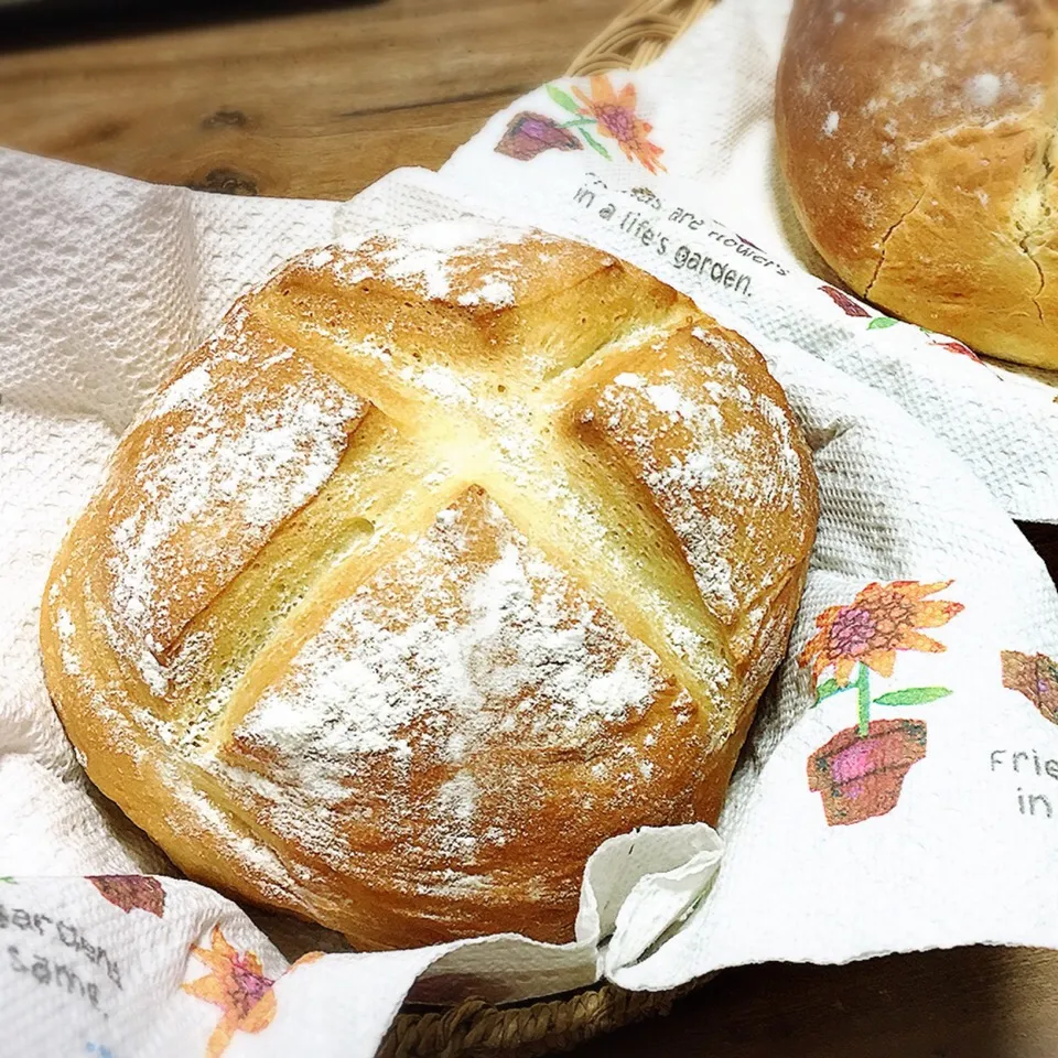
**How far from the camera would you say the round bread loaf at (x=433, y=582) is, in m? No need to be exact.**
0.41 m or so.

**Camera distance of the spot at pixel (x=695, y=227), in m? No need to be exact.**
The spot at pixel (x=695, y=227) sits about 0.53 m away.

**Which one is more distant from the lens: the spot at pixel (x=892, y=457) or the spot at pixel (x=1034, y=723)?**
It's the spot at pixel (x=892, y=457).

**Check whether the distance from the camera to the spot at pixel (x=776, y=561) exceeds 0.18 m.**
yes

